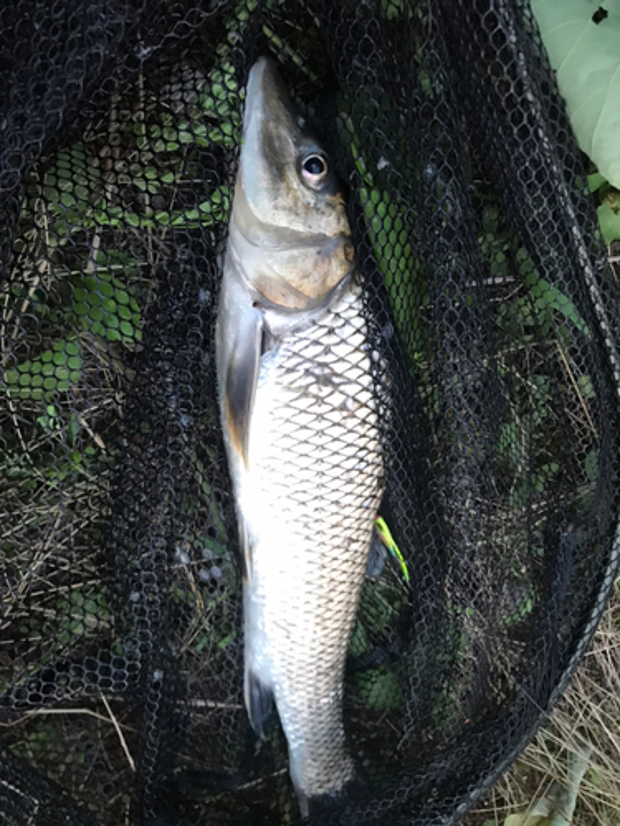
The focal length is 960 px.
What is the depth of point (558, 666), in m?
0.50
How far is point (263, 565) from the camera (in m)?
0.49
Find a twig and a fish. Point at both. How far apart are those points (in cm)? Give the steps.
Twig: at (119, 734), depth ~ 54.3 cm
Fish: at (296, 428), depth ~ 47.0 cm
Offset in the image plane ~ 20.0 cm
Depth offset = 54.3 - 47.0 = 7.3 cm
Straight-line distance = sqrt(offset in the image plane**2 + depth offset**2) = sqrt(20.0**2 + 7.3**2) = 21.3 cm
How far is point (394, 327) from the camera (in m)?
0.50
